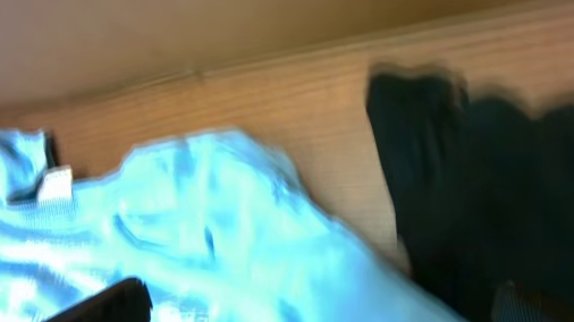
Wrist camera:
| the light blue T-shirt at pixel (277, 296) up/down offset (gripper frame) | 11.7 centimeters down |
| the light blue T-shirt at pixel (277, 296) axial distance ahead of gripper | 12.0 centimeters |
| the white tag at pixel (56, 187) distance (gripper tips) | 32.0 centimeters |
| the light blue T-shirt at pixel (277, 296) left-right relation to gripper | Left |
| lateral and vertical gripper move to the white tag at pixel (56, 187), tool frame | 23.2 centimeters left, 7.9 centimeters down |
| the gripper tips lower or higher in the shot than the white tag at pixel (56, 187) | Lower |
